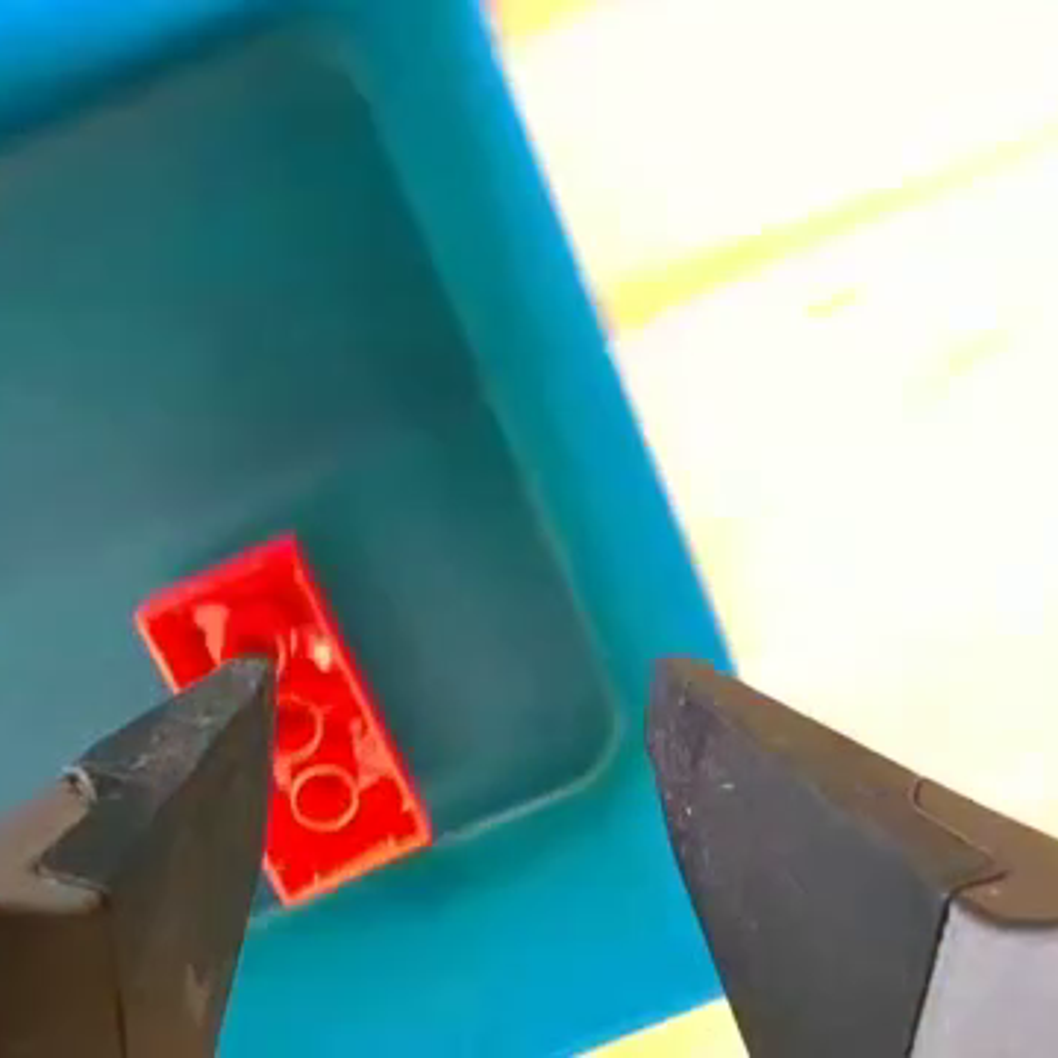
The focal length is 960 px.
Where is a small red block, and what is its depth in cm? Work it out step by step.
Location: (348, 821)
Endpoints: (210, 571), (361, 874)
Size in the image = √((361 − 210)² + (874 − 571)²) = 339 px
Physical size ≈ 6.6 cm
Depth = focal length × physical size / size in the image = 960 × 6.6 / 339 = 18.7 cm
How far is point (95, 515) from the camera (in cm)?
19.9
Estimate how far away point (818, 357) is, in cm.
20.0
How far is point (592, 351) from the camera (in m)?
0.136
